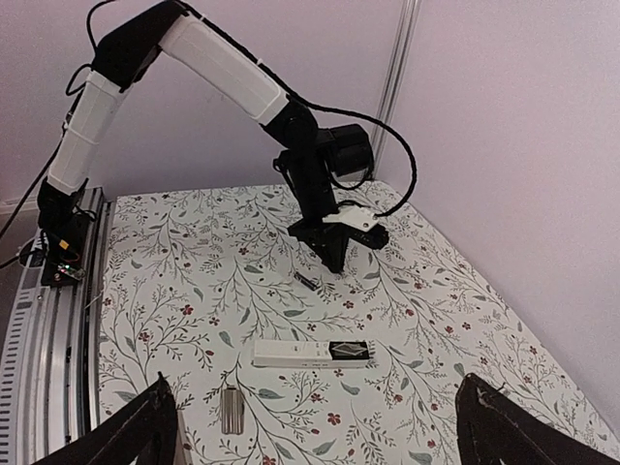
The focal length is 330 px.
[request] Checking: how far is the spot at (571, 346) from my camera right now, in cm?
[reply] 44.7 centimeters
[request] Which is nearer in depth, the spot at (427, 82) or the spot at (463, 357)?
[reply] The spot at (463, 357)
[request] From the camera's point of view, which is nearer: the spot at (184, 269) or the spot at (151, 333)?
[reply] The spot at (151, 333)
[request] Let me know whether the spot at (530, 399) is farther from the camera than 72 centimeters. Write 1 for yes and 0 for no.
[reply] 0
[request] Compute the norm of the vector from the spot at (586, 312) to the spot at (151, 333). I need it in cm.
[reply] 69.6 centimeters
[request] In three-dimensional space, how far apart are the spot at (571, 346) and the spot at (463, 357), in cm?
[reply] 23.5 centimeters
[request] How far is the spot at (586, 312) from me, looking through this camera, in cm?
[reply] 42.2 centimeters
